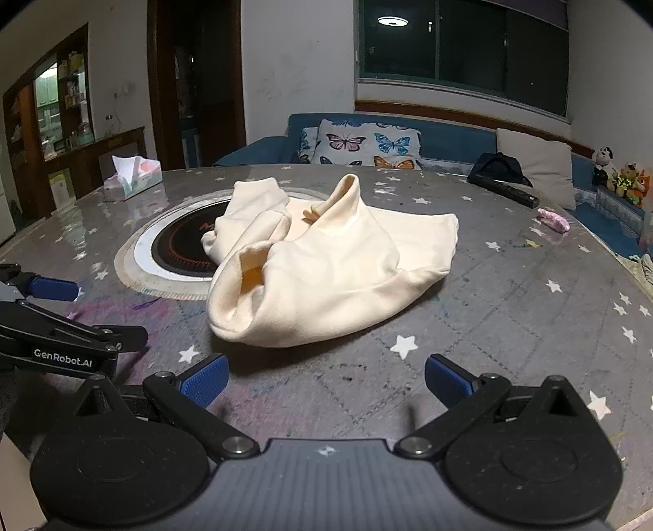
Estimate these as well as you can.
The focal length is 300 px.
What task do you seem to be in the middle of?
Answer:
Handling or folding a piece of clothing on a table.
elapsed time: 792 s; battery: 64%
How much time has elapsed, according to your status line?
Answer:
792 s
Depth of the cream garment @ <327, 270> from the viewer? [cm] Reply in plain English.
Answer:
The z-distance from the camera to the cream garment @ <327, 270> is 22.5 centimeters.
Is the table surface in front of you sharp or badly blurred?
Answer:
Sharp
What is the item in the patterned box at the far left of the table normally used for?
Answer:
Wiping hands, noses or spills
